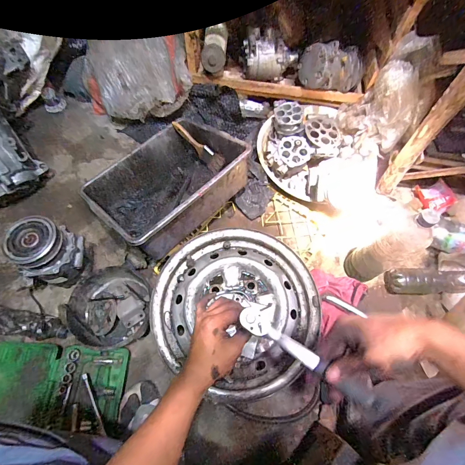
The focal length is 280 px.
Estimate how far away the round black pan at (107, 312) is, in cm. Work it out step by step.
Edge pixels: (64, 306), (149, 305)
Physical size ≈ 21.3 cm
Size in pixels = √((149 - 64)² + (306 - 305)²) = 85 px
Distance from the camera = focal length · physical size / size in pixels = 280 · 21.3 / 85 = 70.2 cm
